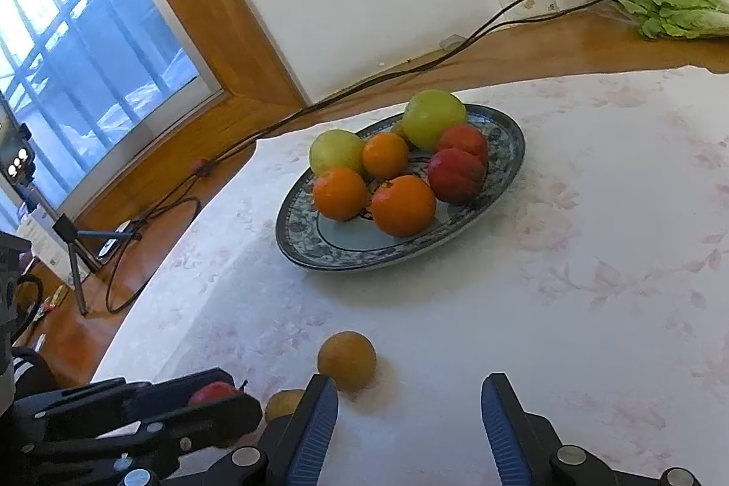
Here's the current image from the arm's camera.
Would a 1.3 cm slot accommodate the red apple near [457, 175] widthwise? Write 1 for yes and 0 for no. 0
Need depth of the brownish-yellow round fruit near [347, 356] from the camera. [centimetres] 15.6
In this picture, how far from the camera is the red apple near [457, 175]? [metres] 0.197
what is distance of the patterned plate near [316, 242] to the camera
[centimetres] 23.9
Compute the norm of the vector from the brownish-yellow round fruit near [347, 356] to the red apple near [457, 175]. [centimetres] 11.0
